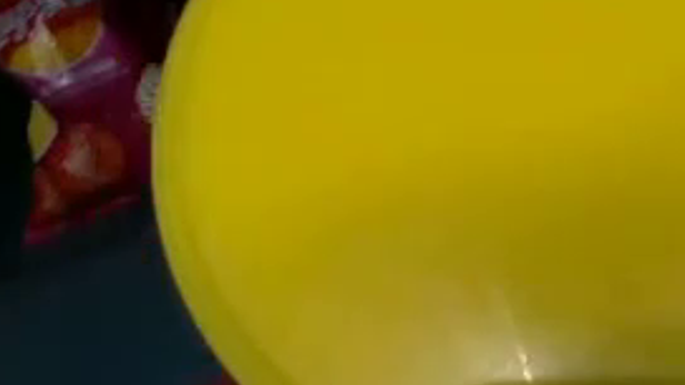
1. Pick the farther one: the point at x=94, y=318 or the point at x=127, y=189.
Farther: the point at x=127, y=189
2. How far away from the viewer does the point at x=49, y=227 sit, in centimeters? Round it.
Roughly 59 cm from the viewpoint.
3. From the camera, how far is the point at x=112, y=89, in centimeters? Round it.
It's roughly 55 cm from the lens.
